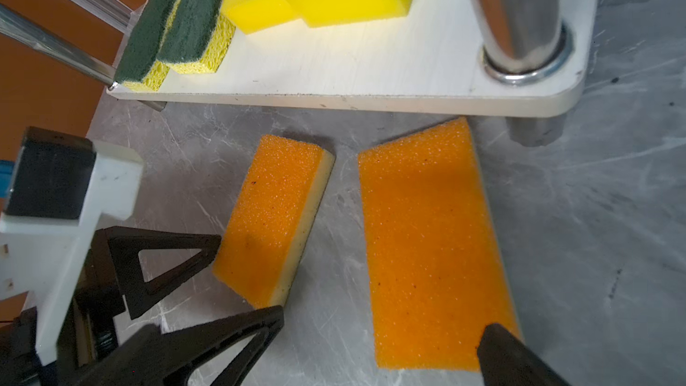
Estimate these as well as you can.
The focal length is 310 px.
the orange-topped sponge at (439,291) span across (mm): 67
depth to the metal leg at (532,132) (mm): 157
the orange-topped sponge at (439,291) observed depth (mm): 154
